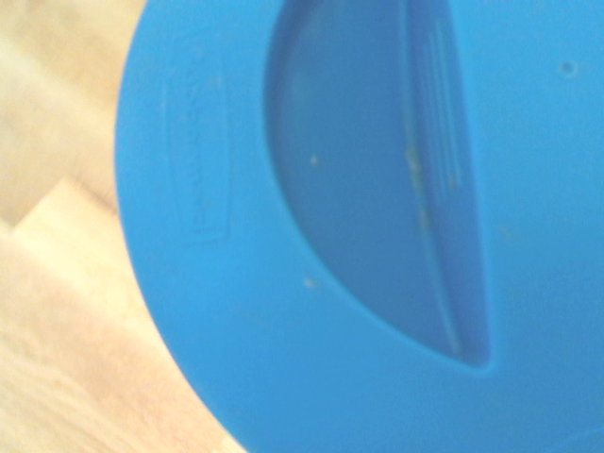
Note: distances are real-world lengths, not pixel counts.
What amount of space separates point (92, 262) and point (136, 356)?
68 millimetres

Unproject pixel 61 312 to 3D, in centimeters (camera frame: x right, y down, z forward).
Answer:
(-15.7, 6.0, 37.6)

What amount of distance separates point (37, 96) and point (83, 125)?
3.4 centimetres

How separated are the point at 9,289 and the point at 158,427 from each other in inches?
5.15

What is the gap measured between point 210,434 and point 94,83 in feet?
0.81

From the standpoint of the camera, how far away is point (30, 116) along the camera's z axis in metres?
0.38

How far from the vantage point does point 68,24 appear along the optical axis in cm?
39.1

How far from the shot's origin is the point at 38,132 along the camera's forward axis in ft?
1.25

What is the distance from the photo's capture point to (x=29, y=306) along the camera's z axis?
373mm

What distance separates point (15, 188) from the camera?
376 mm

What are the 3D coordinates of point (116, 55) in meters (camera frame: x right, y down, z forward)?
(-0.127, -0.113, 0.394)

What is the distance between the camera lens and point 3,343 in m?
0.37

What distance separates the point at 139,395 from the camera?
379 mm

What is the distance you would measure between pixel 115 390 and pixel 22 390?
0.06 meters

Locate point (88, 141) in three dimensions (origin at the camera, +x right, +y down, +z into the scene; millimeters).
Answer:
(-144, -54, 386)

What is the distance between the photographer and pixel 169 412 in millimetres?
380

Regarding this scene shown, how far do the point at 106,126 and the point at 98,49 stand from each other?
0.176 ft

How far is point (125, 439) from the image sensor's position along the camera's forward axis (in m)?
0.38
